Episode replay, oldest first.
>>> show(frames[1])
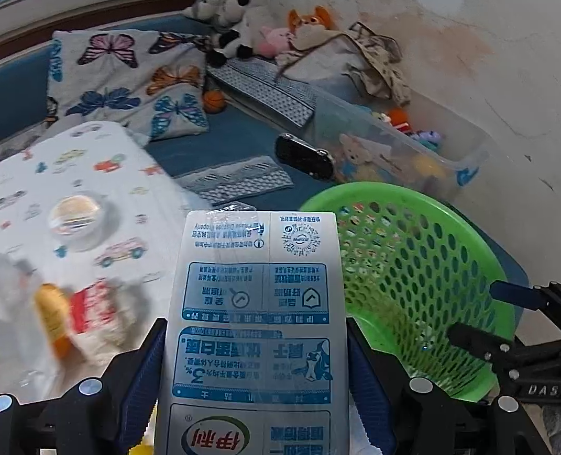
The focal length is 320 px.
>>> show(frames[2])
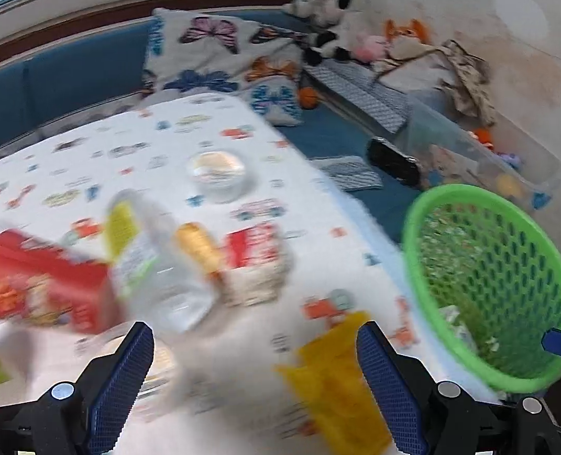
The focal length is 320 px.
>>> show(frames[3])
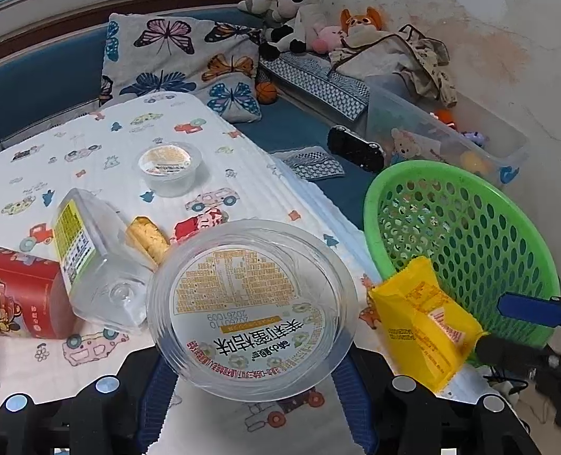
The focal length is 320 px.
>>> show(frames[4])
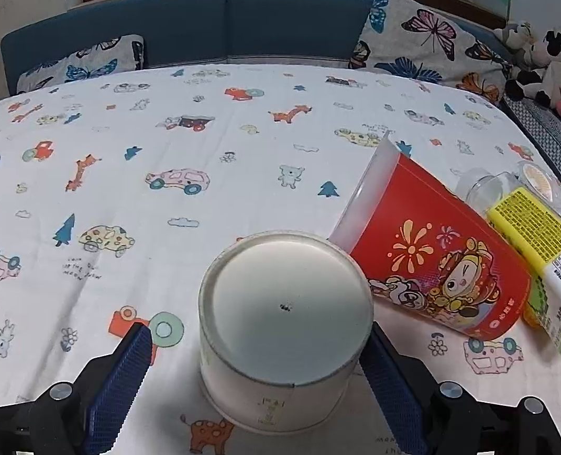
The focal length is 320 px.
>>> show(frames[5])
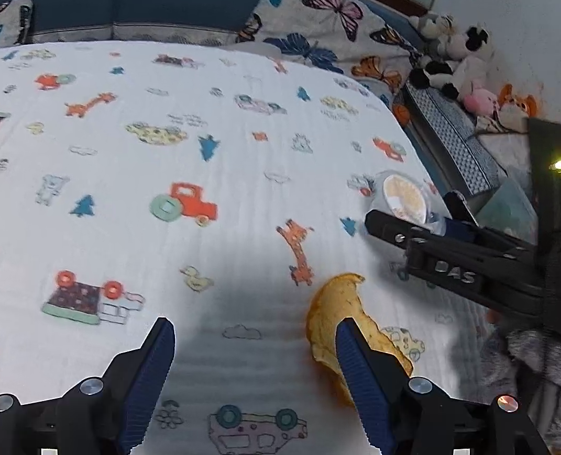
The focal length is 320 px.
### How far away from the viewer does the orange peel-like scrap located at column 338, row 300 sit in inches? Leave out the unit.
6.8

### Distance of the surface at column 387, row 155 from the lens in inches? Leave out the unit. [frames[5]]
13.3

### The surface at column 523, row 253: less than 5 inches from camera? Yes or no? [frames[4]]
no

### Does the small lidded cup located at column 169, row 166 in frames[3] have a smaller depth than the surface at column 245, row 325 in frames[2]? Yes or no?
no

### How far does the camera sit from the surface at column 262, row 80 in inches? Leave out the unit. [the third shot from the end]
47.3

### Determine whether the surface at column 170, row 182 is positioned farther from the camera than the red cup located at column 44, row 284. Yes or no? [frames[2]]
yes

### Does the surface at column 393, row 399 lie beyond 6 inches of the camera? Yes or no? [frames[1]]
no

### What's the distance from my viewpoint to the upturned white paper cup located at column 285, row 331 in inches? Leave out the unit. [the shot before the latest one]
3.6

